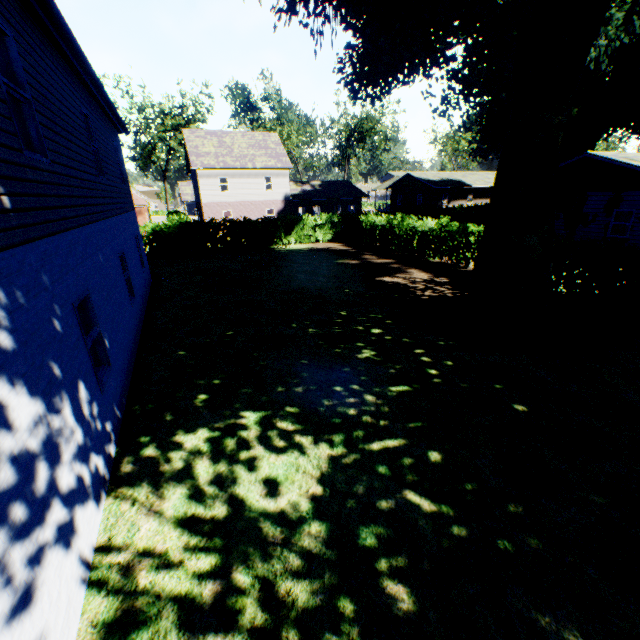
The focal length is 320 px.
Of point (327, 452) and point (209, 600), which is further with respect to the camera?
point (327, 452)

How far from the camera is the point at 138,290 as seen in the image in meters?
11.4

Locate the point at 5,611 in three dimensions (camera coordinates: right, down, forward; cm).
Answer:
(-222, 205, 225)

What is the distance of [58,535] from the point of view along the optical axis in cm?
313

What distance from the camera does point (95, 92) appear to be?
9.07m

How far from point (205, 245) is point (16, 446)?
2396cm

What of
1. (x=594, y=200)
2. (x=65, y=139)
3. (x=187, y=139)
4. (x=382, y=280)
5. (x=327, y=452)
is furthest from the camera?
(x=187, y=139)

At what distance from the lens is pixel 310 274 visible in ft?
55.8

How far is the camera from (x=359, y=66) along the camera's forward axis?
14.6 meters

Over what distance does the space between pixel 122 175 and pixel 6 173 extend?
461 inches

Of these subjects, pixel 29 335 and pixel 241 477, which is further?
pixel 241 477

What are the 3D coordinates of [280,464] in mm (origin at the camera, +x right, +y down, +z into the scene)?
(-621, 2270, 5027)

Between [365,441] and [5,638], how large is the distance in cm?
437

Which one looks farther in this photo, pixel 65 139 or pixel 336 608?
pixel 65 139

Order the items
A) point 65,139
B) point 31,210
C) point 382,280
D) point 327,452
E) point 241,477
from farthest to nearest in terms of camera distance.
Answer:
point 382,280 > point 65,139 > point 327,452 > point 241,477 > point 31,210

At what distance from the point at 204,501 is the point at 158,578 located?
0.98 meters

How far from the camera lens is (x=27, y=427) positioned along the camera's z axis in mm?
2945

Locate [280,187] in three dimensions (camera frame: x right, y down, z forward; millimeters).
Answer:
(-4683, -15708, 37938)

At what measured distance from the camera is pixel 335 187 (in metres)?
43.1

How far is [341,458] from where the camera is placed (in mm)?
5105

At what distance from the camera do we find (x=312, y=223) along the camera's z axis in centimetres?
2802

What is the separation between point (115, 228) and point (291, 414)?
24.9 feet

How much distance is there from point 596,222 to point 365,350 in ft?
67.2
